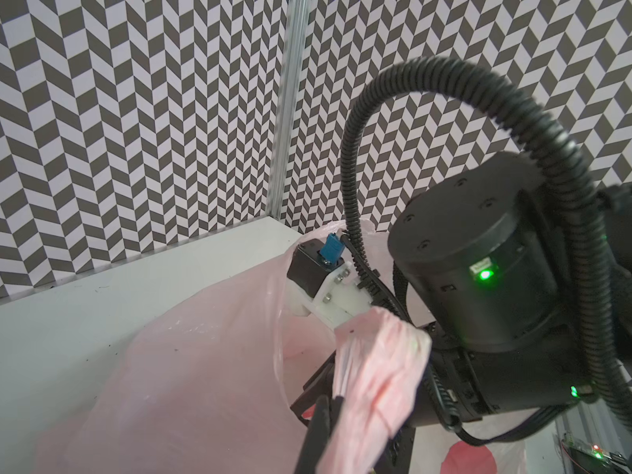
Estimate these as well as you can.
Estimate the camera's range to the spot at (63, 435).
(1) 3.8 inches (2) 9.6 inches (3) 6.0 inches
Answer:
2
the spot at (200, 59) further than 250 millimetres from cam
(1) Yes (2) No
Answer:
1
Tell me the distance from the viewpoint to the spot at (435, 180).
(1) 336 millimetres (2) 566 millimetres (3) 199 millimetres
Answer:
2
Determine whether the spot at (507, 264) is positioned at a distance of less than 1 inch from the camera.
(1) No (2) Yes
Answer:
1
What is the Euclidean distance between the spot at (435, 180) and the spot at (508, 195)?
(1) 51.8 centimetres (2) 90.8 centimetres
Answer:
1
